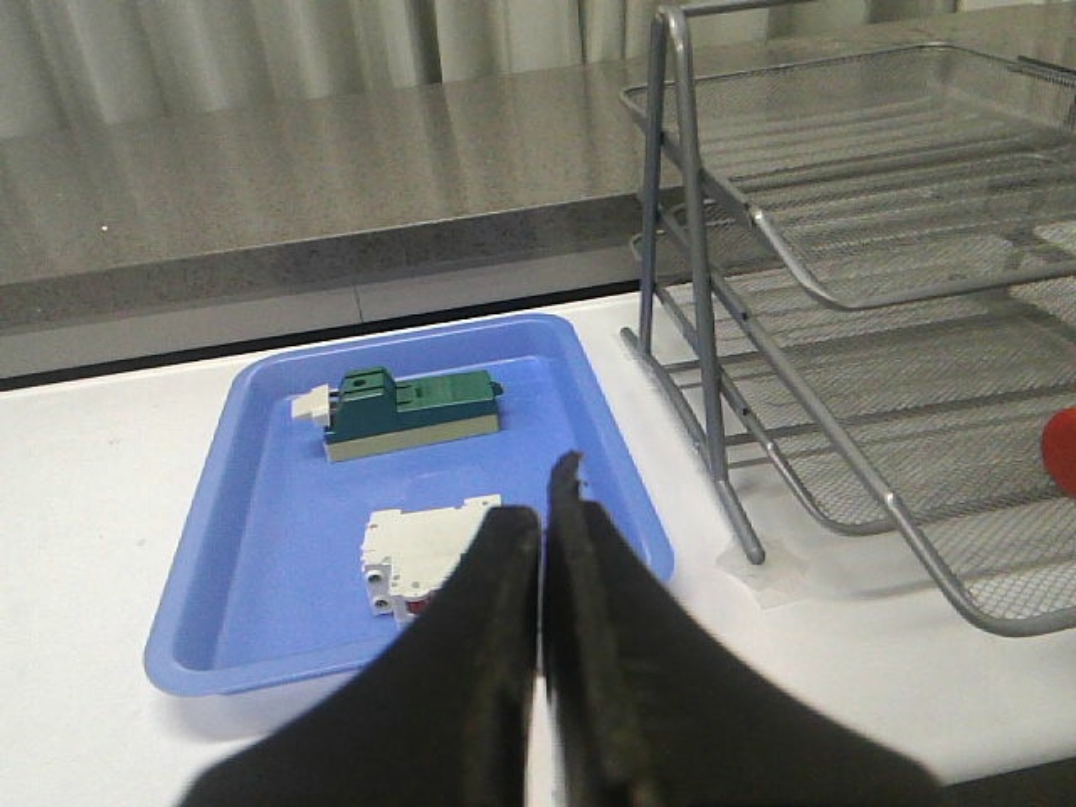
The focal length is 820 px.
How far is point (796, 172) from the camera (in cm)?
51.8
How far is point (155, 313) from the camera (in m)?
0.71
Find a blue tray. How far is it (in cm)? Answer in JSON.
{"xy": [263, 601], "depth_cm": 46.0}
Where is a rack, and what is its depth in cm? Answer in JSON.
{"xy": [932, 327], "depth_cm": 60.2}
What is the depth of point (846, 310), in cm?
36.0
